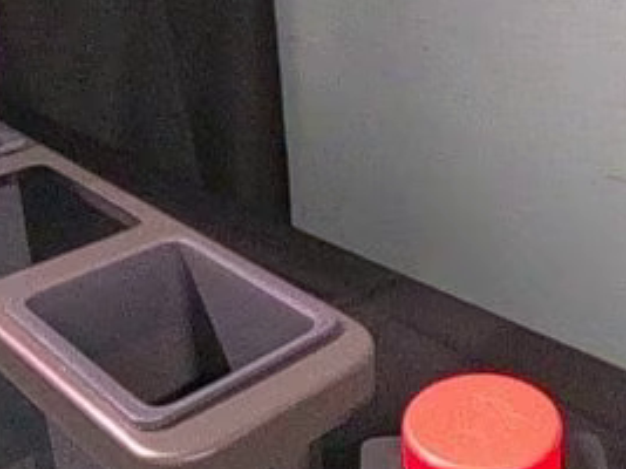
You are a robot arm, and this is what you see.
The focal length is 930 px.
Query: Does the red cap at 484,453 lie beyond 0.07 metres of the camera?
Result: yes
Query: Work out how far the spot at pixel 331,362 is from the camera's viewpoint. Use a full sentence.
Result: The spot at pixel 331,362 has a depth from the camera of 0.206 metres.
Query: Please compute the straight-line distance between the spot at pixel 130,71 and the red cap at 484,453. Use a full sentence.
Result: The spot at pixel 130,71 and the red cap at 484,453 sit about 0.905 metres from each other.
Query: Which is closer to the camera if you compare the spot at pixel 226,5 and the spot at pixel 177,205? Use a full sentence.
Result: The spot at pixel 226,5 and the spot at pixel 177,205 differ in depth, and the closer of them is the spot at pixel 177,205.
